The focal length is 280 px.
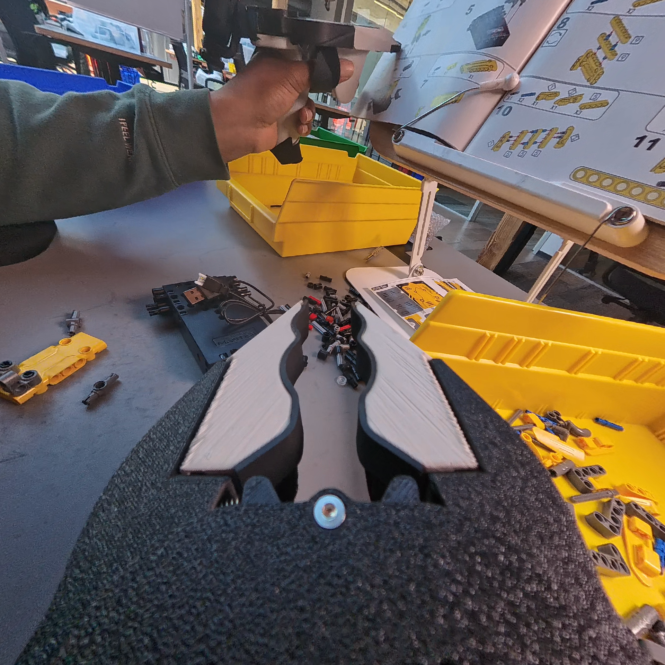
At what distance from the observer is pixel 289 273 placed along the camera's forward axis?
353 mm

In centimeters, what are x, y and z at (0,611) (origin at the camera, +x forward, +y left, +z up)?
(10.9, 13.0, -10.9)

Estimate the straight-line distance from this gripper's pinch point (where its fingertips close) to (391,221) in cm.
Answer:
35.4

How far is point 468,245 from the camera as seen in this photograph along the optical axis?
294.1 centimetres

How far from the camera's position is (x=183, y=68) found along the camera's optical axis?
3826mm

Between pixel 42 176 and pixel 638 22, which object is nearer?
pixel 638 22

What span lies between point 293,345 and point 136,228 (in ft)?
1.207

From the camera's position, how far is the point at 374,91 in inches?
12.33

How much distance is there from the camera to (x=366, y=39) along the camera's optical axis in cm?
27.2

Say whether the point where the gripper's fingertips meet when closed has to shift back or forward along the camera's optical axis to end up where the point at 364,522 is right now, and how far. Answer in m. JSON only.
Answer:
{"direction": "back", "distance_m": 0.102}

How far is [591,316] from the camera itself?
0.196m

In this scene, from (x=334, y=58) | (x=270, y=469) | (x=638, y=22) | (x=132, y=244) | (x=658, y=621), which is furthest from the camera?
(x=132, y=244)

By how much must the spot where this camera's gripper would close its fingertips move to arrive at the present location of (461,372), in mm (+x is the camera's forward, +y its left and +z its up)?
(64, -100, -45)

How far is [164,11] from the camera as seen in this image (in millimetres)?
1721

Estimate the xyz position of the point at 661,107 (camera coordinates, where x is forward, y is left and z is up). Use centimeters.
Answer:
(16.6, -19.6, 13.4)

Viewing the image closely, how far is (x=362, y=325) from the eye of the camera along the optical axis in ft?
0.384

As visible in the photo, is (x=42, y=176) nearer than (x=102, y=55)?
Yes

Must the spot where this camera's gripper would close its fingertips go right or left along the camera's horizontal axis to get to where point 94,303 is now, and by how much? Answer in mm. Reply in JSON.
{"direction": "left", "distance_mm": 206}

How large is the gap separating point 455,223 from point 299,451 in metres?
4.024

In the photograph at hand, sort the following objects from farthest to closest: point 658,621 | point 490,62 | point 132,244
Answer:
point 132,244 → point 490,62 → point 658,621

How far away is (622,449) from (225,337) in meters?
0.353

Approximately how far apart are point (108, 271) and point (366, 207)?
0.320 m

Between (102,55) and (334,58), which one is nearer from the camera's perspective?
(334,58)

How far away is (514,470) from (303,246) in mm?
364

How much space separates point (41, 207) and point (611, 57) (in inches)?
18.20

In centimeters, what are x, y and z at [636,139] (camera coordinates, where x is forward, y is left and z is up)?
(17.1, -18.6, 11.8)

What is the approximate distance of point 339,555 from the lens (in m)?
0.046
